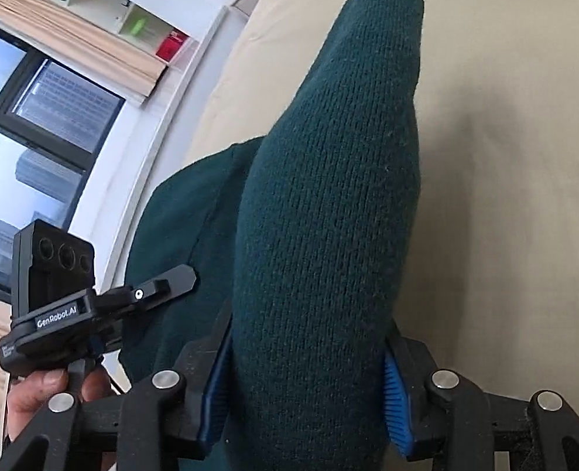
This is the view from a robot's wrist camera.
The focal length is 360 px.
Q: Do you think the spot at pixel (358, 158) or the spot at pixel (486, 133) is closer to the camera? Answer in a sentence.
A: Of the spot at pixel (358, 158) and the spot at pixel (486, 133), the one in front from the camera's view is the spot at pixel (358, 158).
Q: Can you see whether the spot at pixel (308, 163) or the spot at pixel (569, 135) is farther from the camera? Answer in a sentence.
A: Of the two, the spot at pixel (308, 163) and the spot at pixel (569, 135), the farther is the spot at pixel (569, 135).
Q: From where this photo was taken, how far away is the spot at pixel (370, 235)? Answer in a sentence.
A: From where the picture was taken, the spot at pixel (370, 235) is about 0.090 meters away.
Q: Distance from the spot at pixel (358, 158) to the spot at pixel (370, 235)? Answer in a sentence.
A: The spot at pixel (370, 235) and the spot at pixel (358, 158) sit about 0.020 meters from each other.
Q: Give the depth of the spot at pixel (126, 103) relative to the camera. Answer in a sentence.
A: The camera's distance to the spot at pixel (126, 103) comes out to 2.351 meters.
